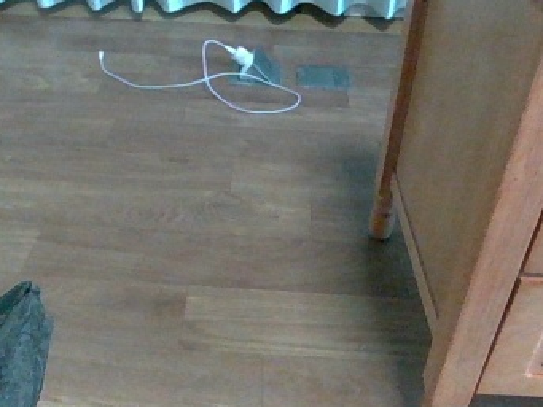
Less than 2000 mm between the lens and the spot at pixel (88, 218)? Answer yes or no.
yes
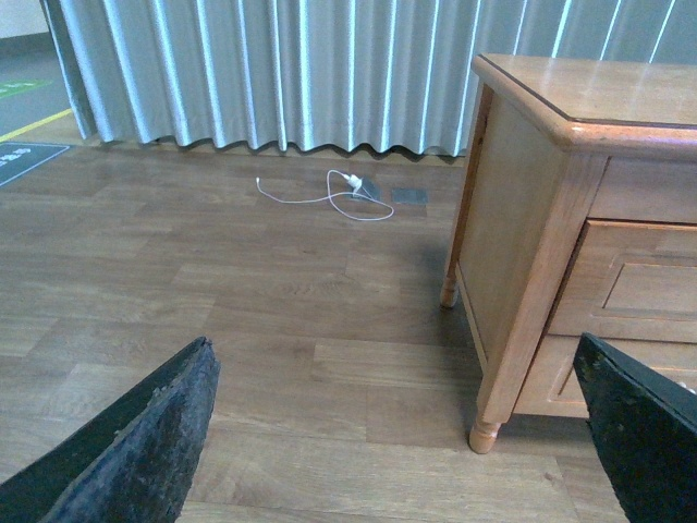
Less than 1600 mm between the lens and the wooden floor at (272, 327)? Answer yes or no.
yes
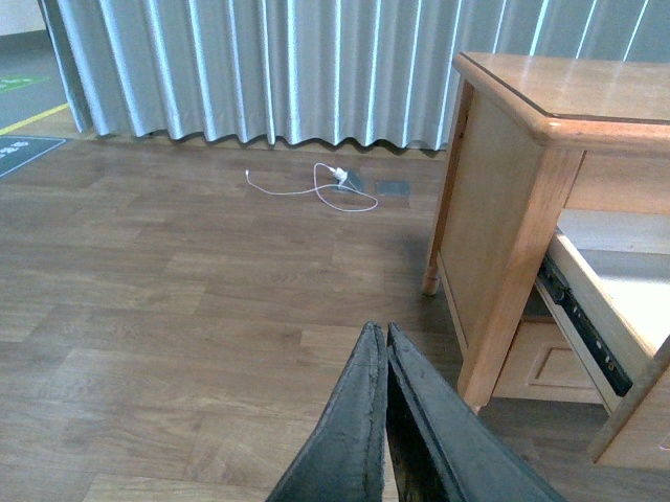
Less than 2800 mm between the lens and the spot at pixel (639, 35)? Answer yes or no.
yes
